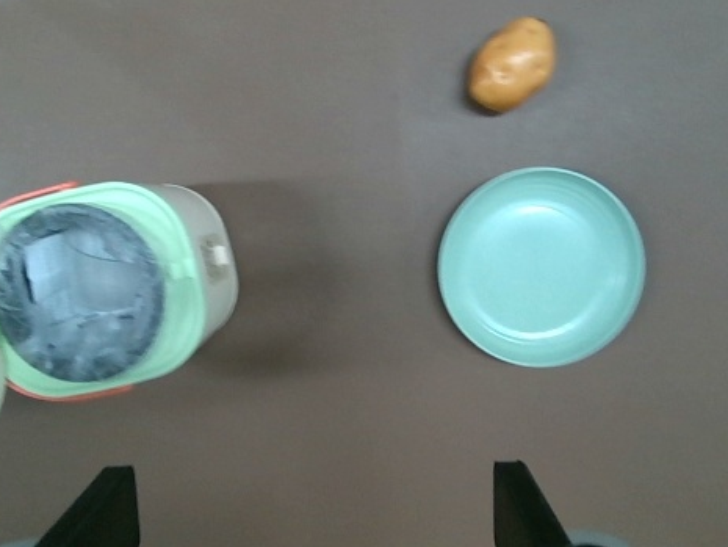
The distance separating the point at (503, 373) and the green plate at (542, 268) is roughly 117 millimeters.
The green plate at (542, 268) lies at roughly 609 millimeters from the camera.
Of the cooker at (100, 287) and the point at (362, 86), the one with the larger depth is the point at (362, 86).
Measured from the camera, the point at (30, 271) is 453 millimeters away.
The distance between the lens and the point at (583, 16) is 579 millimeters.
